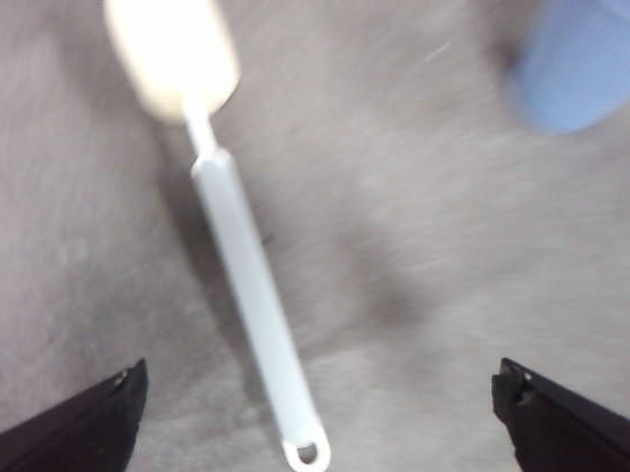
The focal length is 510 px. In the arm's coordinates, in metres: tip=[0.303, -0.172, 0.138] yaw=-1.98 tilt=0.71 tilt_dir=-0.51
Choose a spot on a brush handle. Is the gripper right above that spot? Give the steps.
Brush handle: pixel (215, 173)
Spot straight below the gripper: (304, 417)
Error right in the picture: about -0.047 m
Error up in the picture: about 0.121 m
Picture right, in the arm's axes = (cos(yaw), sin(yaw)) = (cos(-1.98), sin(-1.98)) = (-0.398, -0.917)
Picture up, in the arm's axes = (-sin(yaw), cos(yaw)) = (0.917, -0.398)
Move = error right * picture right + error up * picture up = -0.047 * (-0.398, -0.917) + 0.121 * (0.917, -0.398) = (0.130, -0.005) m
Target = tip + move = (0.303, -0.172) + (0.130, -0.005) = (0.433, -0.177) m
Distance to move = sqrt(0.130^2 + (-0.005)^2) = 0.130 m
Lined up (within 0.02 m)? 0.130 >= 0.02, so no
